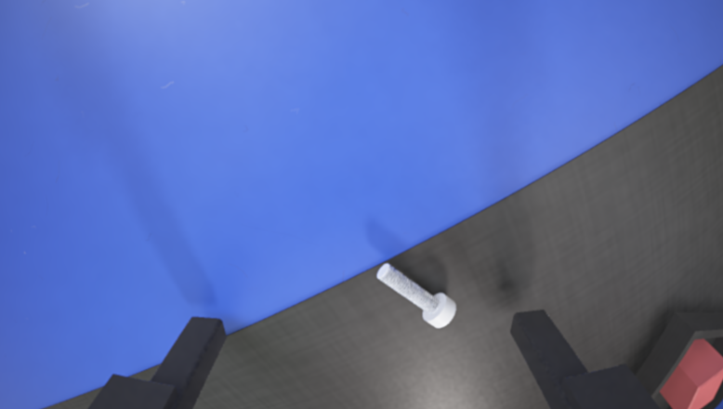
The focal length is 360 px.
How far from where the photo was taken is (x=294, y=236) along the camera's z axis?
0.119 meters

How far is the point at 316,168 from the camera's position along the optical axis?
11.2cm

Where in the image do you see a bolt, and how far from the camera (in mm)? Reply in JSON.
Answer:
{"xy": [432, 306], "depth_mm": 120}

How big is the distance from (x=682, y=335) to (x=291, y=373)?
20.2 centimetres

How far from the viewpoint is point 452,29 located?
9.8cm

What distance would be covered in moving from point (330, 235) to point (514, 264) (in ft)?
0.223

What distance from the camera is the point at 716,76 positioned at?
0.322 feet

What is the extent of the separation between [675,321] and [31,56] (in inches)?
12.97

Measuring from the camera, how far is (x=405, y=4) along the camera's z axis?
3.74 inches

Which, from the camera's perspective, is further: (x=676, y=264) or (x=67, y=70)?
(x=676, y=264)

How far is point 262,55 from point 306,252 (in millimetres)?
66

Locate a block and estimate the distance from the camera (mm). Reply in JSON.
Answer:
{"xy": [695, 379], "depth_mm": 123}

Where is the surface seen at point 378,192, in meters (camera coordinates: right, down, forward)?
(0.005, -0.004, 0.115)

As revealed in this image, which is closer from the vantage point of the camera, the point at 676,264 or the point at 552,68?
the point at 552,68

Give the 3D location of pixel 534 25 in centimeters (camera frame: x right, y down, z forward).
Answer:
(5.5, -5.7, 9.7)

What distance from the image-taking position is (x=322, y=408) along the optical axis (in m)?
0.149

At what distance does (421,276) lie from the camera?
12.5cm

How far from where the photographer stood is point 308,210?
116 millimetres
